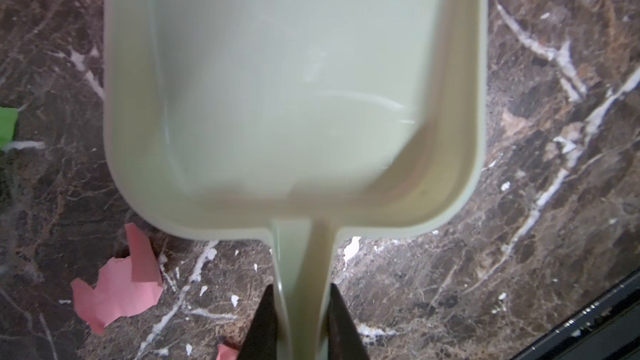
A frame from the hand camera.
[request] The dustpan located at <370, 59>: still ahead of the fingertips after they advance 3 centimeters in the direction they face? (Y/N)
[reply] Y.
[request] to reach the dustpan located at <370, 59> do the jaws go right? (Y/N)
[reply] Y.
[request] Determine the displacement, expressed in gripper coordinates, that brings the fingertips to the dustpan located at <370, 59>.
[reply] Right by 3.1 centimeters; up by 7.6 centimeters; forward by 5.2 centimeters.
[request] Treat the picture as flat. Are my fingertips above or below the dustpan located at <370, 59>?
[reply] Below.
